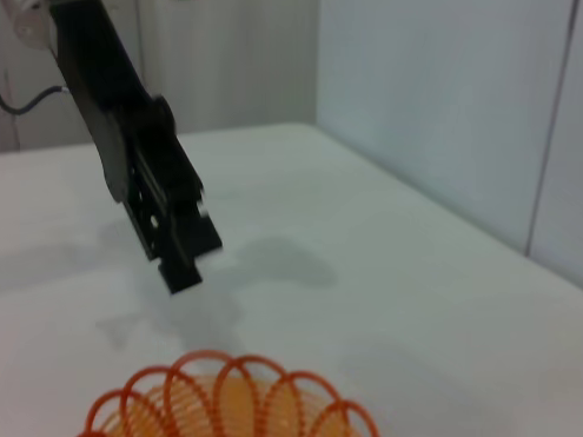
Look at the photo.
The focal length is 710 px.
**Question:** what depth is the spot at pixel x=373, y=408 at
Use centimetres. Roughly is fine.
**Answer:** About 43cm.

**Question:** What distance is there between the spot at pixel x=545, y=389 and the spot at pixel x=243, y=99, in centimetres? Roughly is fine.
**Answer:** They're about 88cm apart.

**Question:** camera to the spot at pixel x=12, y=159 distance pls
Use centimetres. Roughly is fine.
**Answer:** The camera is 77cm from the spot at pixel x=12, y=159.

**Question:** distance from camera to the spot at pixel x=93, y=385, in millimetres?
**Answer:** Around 440mm.

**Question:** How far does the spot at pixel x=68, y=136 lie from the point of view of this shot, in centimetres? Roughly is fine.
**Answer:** Roughly 166cm from the viewpoint.

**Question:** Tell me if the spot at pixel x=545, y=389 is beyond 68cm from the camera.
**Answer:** nope

